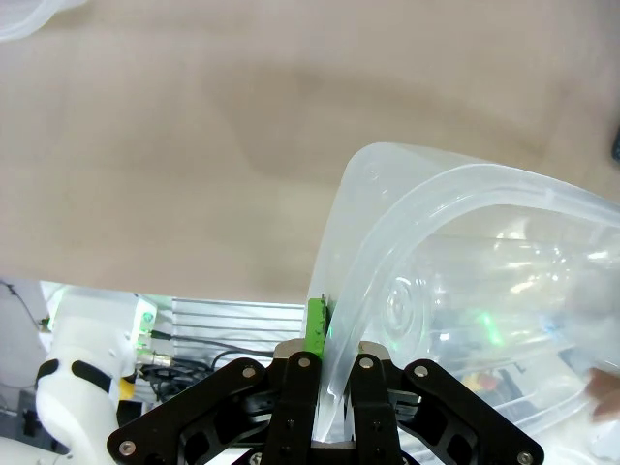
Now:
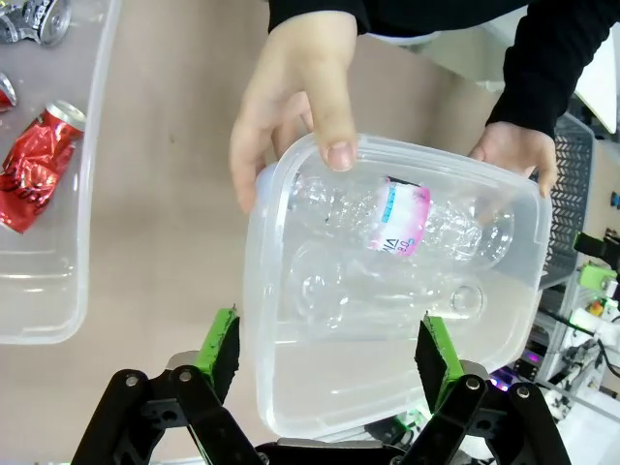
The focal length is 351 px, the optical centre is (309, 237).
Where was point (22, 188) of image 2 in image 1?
out of view
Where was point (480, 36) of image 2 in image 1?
out of view
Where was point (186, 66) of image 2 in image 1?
out of view
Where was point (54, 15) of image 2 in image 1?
out of view
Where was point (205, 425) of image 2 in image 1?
on the gripper
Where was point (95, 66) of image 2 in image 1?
out of view
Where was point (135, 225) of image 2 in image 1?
out of view
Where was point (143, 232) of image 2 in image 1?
out of view
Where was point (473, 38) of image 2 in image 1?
out of view
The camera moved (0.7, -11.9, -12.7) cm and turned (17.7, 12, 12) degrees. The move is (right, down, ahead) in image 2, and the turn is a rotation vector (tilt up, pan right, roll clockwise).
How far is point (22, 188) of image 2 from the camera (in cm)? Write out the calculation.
In image 1: out of view, so can't triangulate
Depth ≈ 24.8 cm
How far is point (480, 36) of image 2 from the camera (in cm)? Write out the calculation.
In image 1: out of view, so can't triangulate
Depth ≈ 149.2 cm
